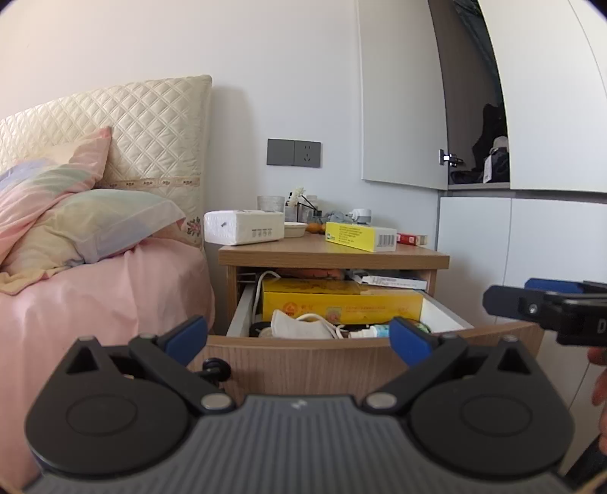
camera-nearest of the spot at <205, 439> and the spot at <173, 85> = The spot at <205, 439>
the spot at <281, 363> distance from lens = 204 mm
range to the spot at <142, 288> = 329 mm
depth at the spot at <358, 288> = 474 mm
